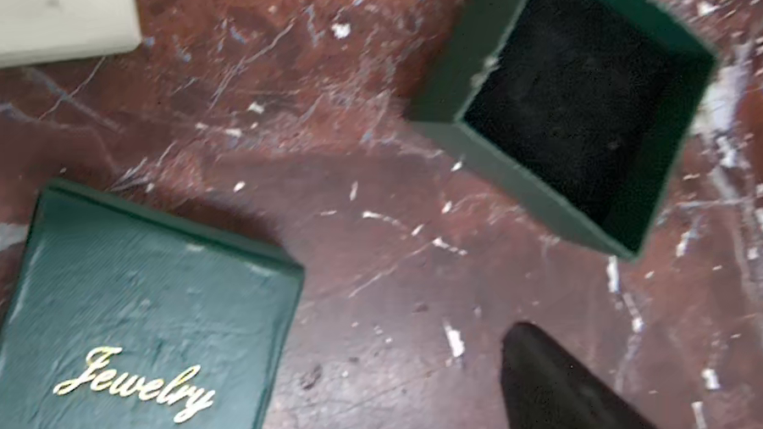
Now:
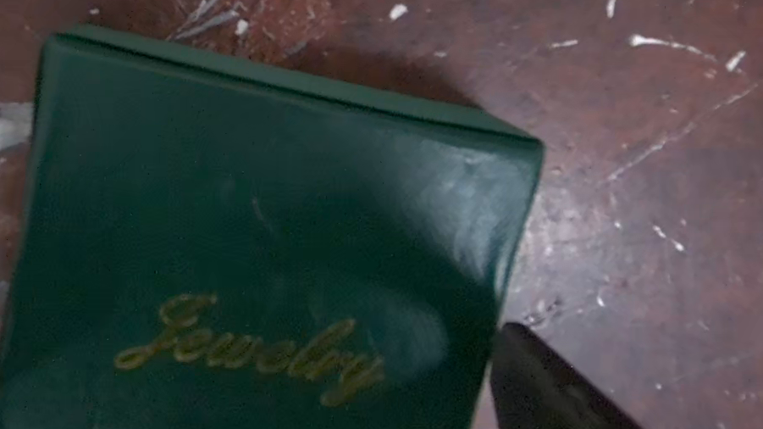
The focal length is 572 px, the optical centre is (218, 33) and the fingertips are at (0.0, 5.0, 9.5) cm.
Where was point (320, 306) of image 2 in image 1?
[180, 358]
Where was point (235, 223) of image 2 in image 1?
[136, 305]
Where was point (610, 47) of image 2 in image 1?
[352, 217]
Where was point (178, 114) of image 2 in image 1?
[112, 238]
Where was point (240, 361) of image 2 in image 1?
[130, 391]
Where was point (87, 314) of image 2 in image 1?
[41, 358]
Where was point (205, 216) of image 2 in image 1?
[120, 299]
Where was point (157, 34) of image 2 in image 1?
[100, 187]
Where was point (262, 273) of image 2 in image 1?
[148, 336]
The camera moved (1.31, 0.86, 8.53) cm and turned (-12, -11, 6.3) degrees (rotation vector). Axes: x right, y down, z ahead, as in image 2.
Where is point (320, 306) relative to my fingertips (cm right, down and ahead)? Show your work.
Same point in image 1: (180, 358)
Lens distortion: small, but non-square pixels can throw off triangulation
Depth by eye ~ 9.2 cm
Right of the camera ~ 1.6 cm
Down from the camera ~ 4.1 cm
Offset = (right, down, depth) - fingertips = (1.6, 4.1, 9.2) - (0.0, 5.0, 9.5) = (1.6, -0.9, -0.3) cm
Between the fingers? yes
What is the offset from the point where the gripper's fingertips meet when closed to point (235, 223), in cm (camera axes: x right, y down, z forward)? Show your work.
Same point in image 1: (136, 305)
Lens distortion: small, but non-square pixels can throw off triangulation
Depth by eye ~ 9.1 cm
Right of the camera ~ 0.3 cm
Down from the camera ~ 2.8 cm
Offset = (right, down, depth) - fingertips = (0.3, 2.8, 9.1) - (0.0, 5.0, 9.5) = (0.3, -2.2, -0.4) cm
Between the fingers? no
